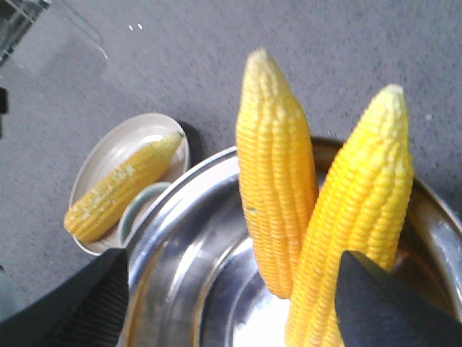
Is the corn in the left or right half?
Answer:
right
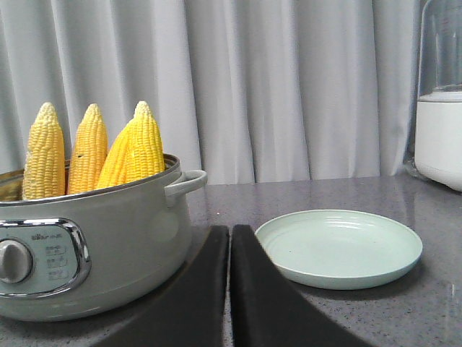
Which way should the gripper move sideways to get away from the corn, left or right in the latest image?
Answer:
right
